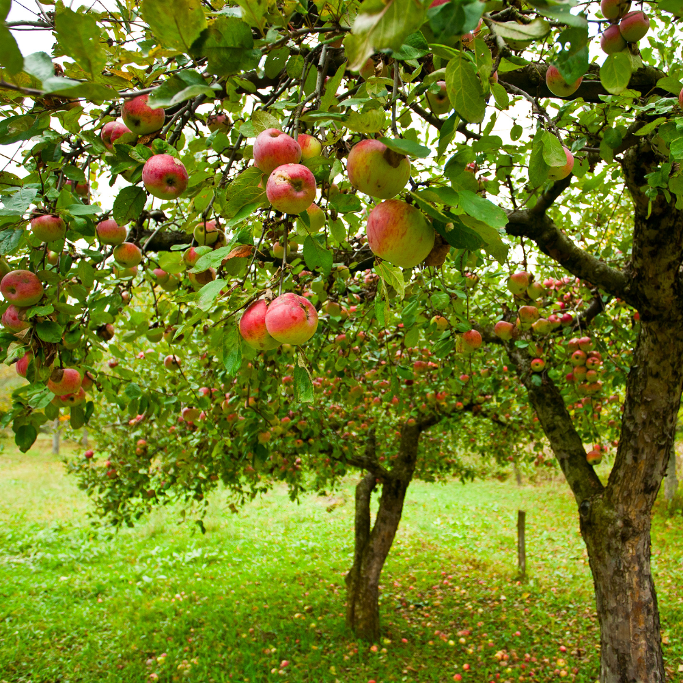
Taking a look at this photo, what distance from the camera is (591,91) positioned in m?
2.29

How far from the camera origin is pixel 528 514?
13.0m

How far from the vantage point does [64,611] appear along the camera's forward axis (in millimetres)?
6703

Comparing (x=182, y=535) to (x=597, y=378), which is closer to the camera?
(x=597, y=378)

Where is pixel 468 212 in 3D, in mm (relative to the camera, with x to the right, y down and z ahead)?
(188, -190, 715)

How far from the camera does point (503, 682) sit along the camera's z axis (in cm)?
490

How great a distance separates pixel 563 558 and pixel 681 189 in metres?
9.63

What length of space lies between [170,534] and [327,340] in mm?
8419

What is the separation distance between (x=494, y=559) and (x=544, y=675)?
457 cm

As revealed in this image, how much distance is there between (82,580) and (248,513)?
4.65 meters

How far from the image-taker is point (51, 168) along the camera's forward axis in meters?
1.37

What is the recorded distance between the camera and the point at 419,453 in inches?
314

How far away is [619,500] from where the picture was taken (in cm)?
306

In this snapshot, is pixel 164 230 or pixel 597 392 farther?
pixel 597 392

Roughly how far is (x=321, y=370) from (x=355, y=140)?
3.77 m

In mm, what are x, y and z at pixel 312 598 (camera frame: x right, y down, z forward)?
(-438, 3877, 7309)

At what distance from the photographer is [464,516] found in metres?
13.0

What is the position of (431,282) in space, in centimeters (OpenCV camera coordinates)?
(41, -27, 220)

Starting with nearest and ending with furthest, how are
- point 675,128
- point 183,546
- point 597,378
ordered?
point 675,128
point 597,378
point 183,546

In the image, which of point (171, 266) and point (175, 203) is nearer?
point (171, 266)

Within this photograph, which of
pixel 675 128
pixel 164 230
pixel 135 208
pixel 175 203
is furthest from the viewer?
pixel 164 230

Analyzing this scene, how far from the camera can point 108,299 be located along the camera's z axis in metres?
1.91

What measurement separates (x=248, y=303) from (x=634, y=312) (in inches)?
168
